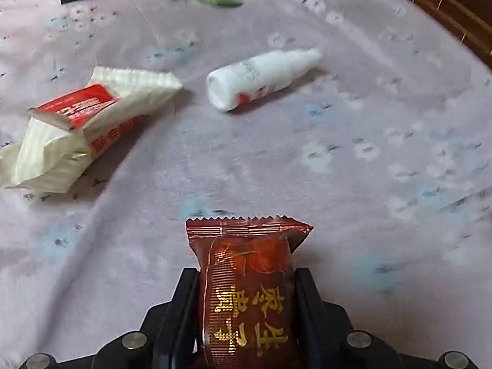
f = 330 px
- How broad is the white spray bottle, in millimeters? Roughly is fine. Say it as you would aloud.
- Twenty-eight millimetres
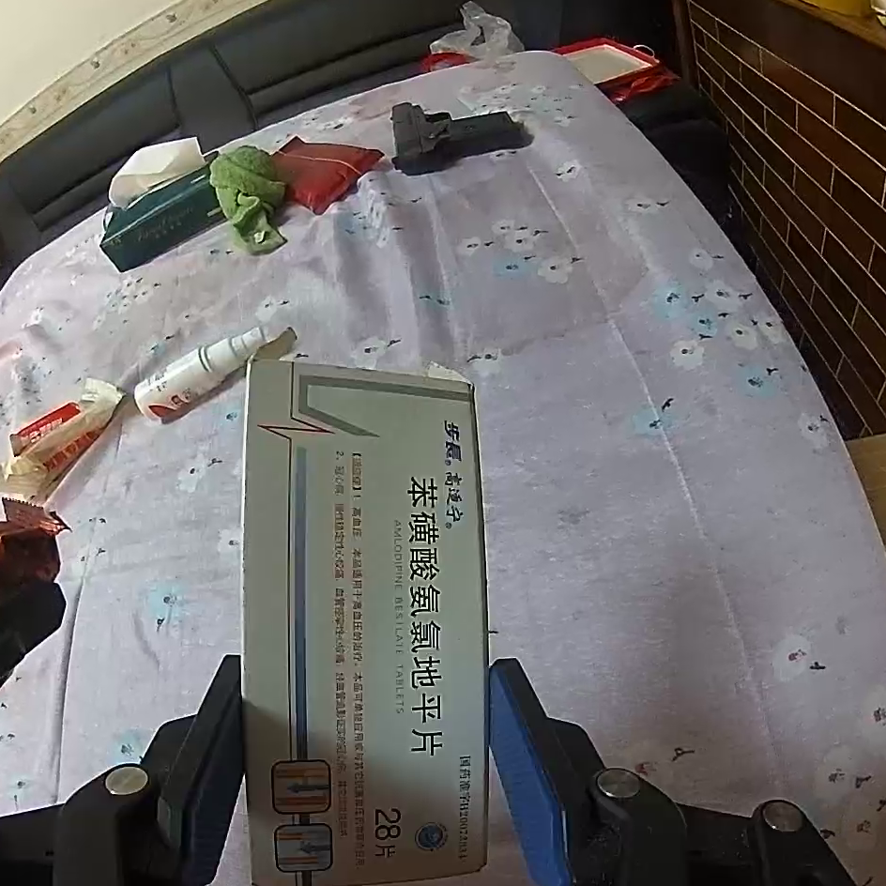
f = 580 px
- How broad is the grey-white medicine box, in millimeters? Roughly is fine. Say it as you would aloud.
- Forty-six millimetres
